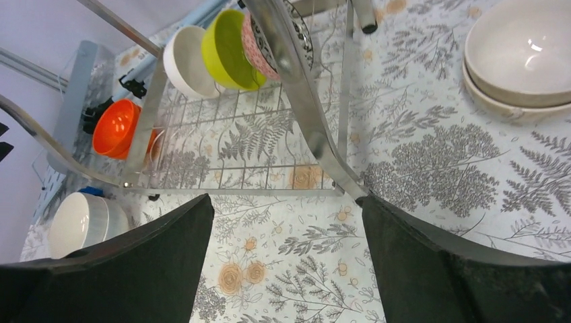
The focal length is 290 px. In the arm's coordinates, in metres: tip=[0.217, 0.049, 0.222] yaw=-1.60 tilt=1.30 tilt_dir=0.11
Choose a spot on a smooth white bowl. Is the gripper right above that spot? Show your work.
Smooth white bowl: pixel (522, 114)
Spot straight below the gripper: (377, 245)
Offset right in the image ≈ 0.152 m
Offset up in the image ≈ 0.098 m
Image right, in the arm's axes = (cos(yaw), sin(yaw)) = (cos(-1.60), sin(-1.60)) = (-0.029, -1.000)
Image up, in the arm's axes = (-sin(yaw), cos(yaw)) = (1.000, -0.029)
Move = offset right · image right + offset up · image up = 0.152 · (-0.029, -1.000) + 0.098 · (1.000, -0.029) = (0.094, -0.155) m
Goal = tip + move = (0.217, 0.049) + (0.094, -0.155) = (0.311, -0.106) m
Distance to move = √(0.094² + (-0.155)²) = 0.181 m
Lined up (within 0.02 m)? 0.181 ≥ 0.02, so no
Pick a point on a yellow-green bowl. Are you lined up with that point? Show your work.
Yellow-green bowl: pixel (232, 72)
Spot straight below the gripper: (377, 245)
Offset right in the image ≈ -0.143 m
Offset up in the image ≈ 0.225 m
Image right, in the arm's axes = (cos(yaw), sin(yaw)) = (cos(-1.60), sin(-1.60)) = (-0.029, -1.000)
Image up, in the arm's axes = (-sin(yaw), cos(yaw)) = (1.000, -0.029)
Move = offset right · image right + offset up · image up = -0.143 · (-0.029, -1.000) + 0.225 · (1.000, -0.029) = (0.229, 0.136) m
Goal = tip + move = (0.217, 0.049) + (0.229, 0.136) = (0.446, 0.185) m
Distance to move = √(0.229² + 0.136²) = 0.266 m
Lined up (within 0.02 m)? 0.266 ≥ 0.02, so no
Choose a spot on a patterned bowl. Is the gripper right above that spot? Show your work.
Patterned bowl: pixel (256, 48)
Spot straight below the gripper: (377, 245)
Offset right in the image ≈ -0.085 m
Offset up in the image ≈ 0.216 m
Image right, in the arm's axes = (cos(yaw), sin(yaw)) = (cos(-1.60), sin(-1.60)) = (-0.029, -1.000)
Image up, in the arm's axes = (-sin(yaw), cos(yaw)) = (1.000, -0.029)
Move = offset right · image right + offset up · image up = -0.085 · (-0.029, -1.000) + 0.216 · (1.000, -0.029) = (0.218, 0.079) m
Goal = tip + move = (0.217, 0.049) + (0.218, 0.079) = (0.435, 0.128) m
Distance to move = √(0.218² + 0.079²) = 0.232 m
Lined up (within 0.02 m)? 0.232 ≥ 0.02, so no
